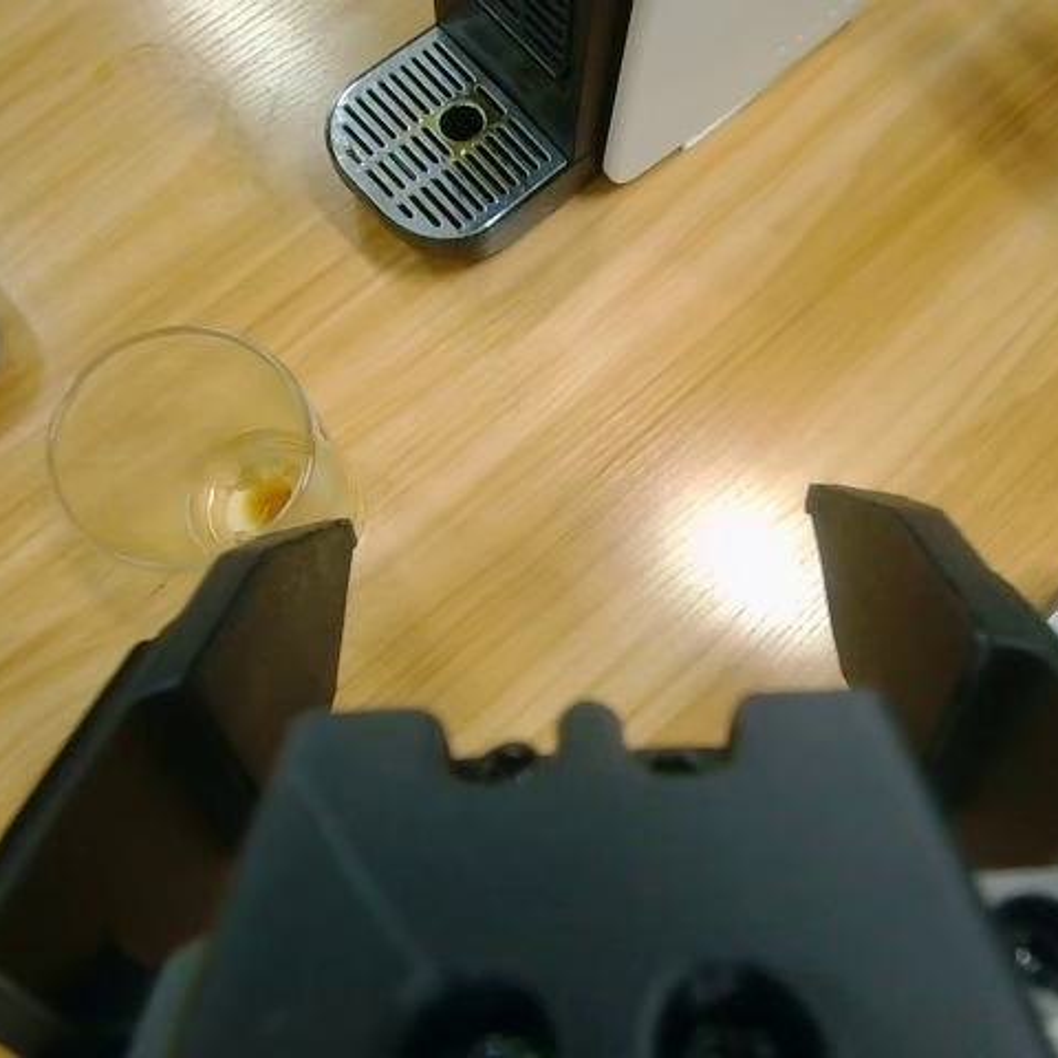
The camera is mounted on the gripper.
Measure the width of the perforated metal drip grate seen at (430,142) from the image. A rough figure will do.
Approximately 8 cm.
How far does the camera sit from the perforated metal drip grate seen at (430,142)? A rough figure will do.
Approximately 27 cm.
